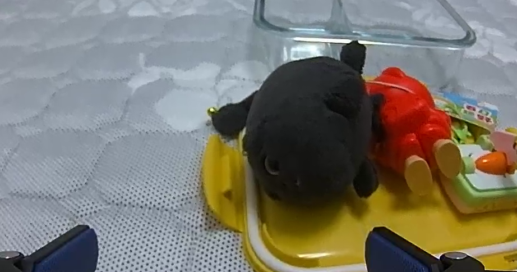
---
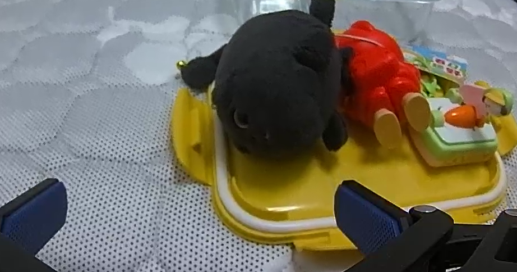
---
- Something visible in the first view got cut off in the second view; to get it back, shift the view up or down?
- up
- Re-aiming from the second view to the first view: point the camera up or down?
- up
